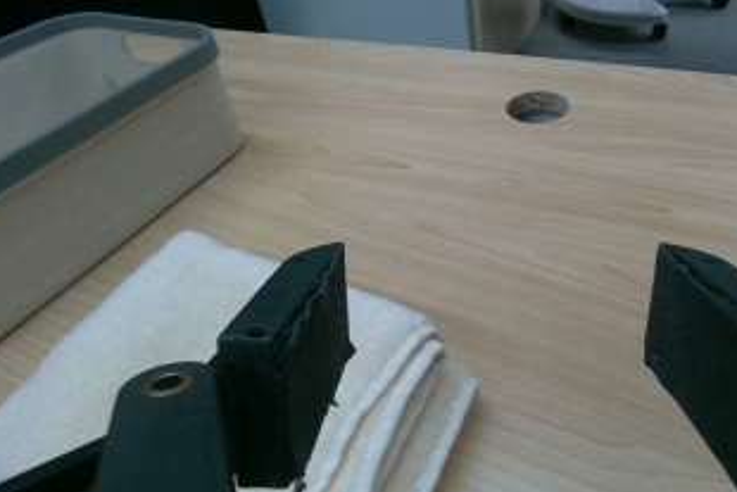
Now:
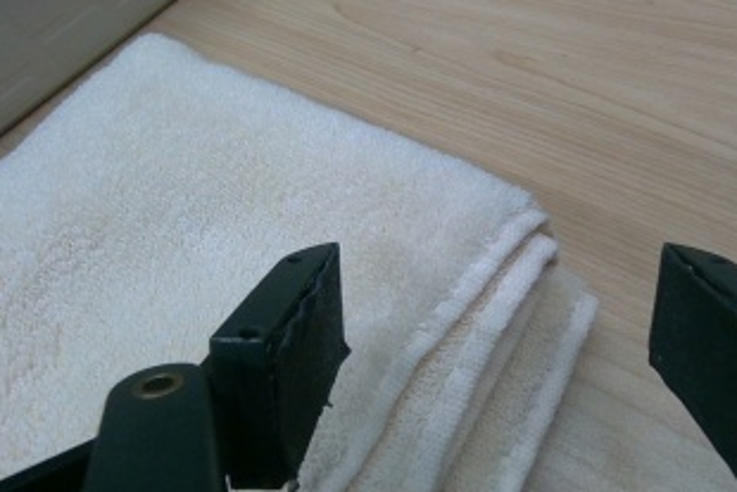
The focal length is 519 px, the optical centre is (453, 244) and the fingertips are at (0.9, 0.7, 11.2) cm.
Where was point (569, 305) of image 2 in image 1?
[458, 385]
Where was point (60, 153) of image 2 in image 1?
[133, 310]
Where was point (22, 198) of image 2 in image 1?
[109, 339]
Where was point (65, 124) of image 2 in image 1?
[135, 292]
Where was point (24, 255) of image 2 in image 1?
[113, 374]
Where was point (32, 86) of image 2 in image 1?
[78, 265]
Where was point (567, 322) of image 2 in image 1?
[456, 395]
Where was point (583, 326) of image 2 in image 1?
[468, 398]
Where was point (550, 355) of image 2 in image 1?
[446, 416]
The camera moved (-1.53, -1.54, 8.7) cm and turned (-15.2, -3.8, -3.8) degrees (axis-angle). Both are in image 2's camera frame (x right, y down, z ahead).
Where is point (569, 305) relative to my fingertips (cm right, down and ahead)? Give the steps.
In image 1: (458, 385)
Lens distortion: small
With the camera's turn undone = (458, 385) rotated by (15.2, 3.8, 3.8) degrees = (487, 245)
Disparity in x = 487 − 569 = -82 px
Pixels from centre = 487 − 453 = 34 px
Depth = (focal length × move right − pixels from centre × move ahead) ÷ disparity = (519 × (-1.53) − 34 × 8.7) ÷ (-82) = (-794.07 − 295.8) ÷ (-82) = -1089.87 ÷ (-82) = 13.3 cm
Right of the camera = (x − centre x) × depth ÷ focal length = (569 − 453) × 13.3 ÷ 519 = 3.0 cm
Down from the camera = (y − centre y) × depth ÷ focal length = (305 − 244) × 13.3 ÷ 519 = 1.6 cm
From the fingertips = (right, down, depth) − fingertips = (3.0, 1.6, 13.3) − (0.9, 0.7, 11.2) = (2.1, 0.9, 2.1) cm
If I closed now, would that point be between the fingertips? no
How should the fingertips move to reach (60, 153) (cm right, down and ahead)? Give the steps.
In image 1: (133, 310)
Lens distortion: small
With the camera's turn undone = (133, 310) rotated by (15.2, 3.8, 3.8) degrees = (178, 152)
Disparity in x = 178 − 60 = 118 px
Pixels from centre = 178 − 453 = -275 px
Depth = (focal length × move right − pixels from centre × move ahead) ÷ disparity = (519 × (-1.53) − (-275) × 8.7) ÷ 118 = (-794.07 − (-2392.5)) ÷ 118 = 1598.43 ÷ 118 = 13.5 cm
Right of the camera = (x − centre x) × depth ÷ focal length = (60 − 453) × 13.5 ÷ 519 = -10.2 cm
Down from the camera = (y − centre y) × depth ÷ focal length = (153 − 244) × 13.5 ÷ 519 = -2.4 cm
From the fingertips = (right, down, depth) − fingertips = (-10.2, -2.4, 13.5) − (0.9, 0.7, 11.2) = (-11.1, -3.1, 2.3) cm
If I closed now, would that point be between the fingertips? no
